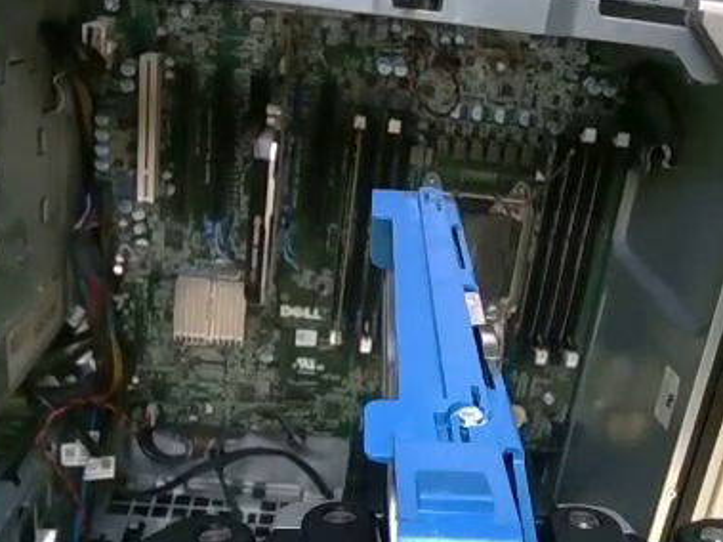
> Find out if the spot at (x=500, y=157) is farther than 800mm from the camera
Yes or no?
no
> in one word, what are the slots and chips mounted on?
motherboard
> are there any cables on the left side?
yes, a bunch of them
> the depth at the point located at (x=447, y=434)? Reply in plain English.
Close to 140mm.
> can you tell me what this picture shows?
it shows the inside of an open computer case, with a green circuit board, cables, and a long blue part reaching across the front.
